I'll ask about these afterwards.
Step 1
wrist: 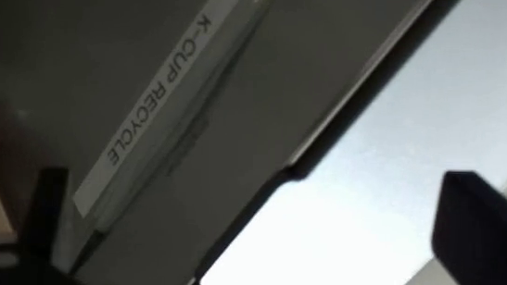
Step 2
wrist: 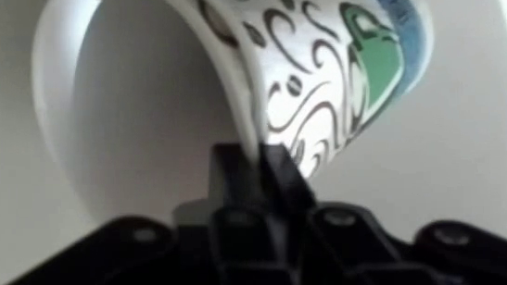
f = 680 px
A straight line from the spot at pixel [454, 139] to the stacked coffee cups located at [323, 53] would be 0.16 metres long.
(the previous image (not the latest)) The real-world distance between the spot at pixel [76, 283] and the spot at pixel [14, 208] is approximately 0.23 metres.
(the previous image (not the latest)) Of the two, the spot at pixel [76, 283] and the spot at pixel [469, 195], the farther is the spot at pixel [469, 195].
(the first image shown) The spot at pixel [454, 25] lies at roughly 0.20 metres from the camera.
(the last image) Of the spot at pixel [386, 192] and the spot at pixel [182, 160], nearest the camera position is the spot at pixel [182, 160].
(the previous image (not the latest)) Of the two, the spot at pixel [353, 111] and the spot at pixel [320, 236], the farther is the spot at pixel [320, 236].
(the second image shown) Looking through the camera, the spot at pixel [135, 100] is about 0.23 metres away.
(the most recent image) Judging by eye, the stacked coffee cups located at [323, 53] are 0.19 metres from the camera.
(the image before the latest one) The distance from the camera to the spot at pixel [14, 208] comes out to 0.31 metres.
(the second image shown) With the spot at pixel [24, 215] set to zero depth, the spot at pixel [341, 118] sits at -0.04 metres.
